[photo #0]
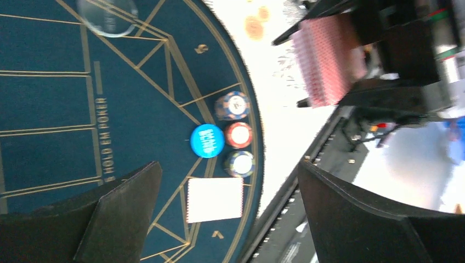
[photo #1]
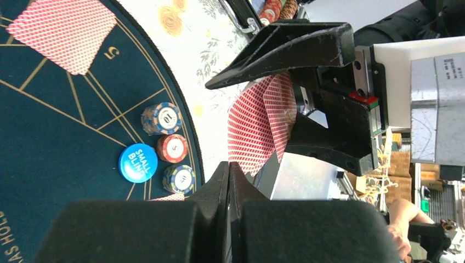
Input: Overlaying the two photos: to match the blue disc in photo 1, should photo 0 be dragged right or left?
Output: left
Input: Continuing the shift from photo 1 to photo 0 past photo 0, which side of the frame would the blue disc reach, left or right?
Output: right
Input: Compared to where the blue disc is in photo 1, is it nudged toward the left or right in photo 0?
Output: right
